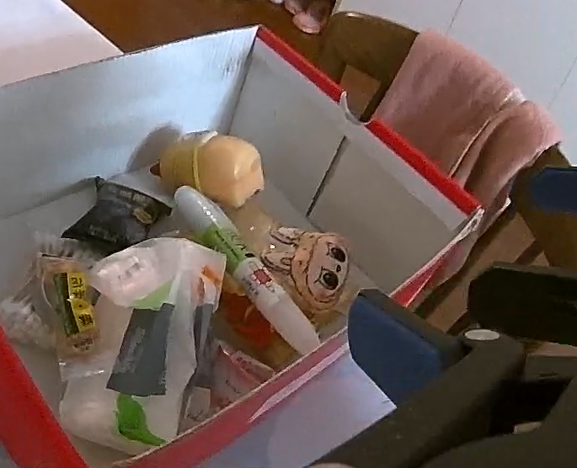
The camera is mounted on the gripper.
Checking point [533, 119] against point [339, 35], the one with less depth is point [533, 119].
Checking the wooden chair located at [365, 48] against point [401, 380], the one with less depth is point [401, 380].
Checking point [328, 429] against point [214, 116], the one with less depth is point [328, 429].
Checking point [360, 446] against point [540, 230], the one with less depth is point [360, 446].
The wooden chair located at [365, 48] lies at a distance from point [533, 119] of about 0.22 meters.
